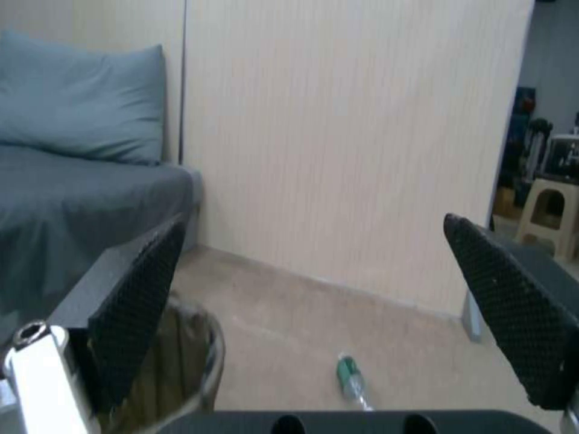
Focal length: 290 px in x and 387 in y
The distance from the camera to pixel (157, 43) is 5 ft.
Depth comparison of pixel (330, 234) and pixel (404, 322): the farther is pixel (330, 234).
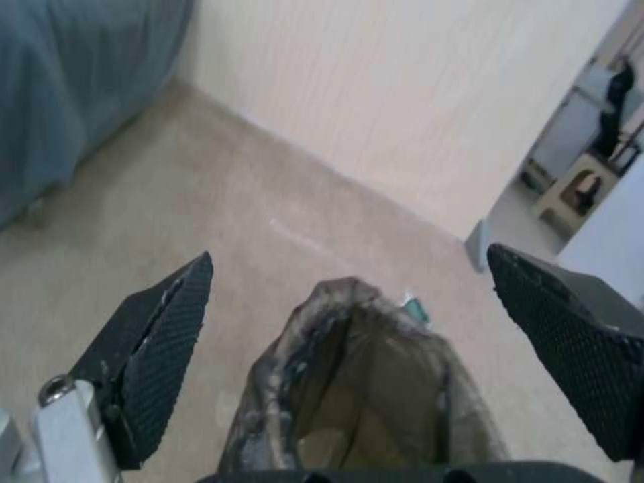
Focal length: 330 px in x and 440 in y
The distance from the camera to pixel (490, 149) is 4 ft.
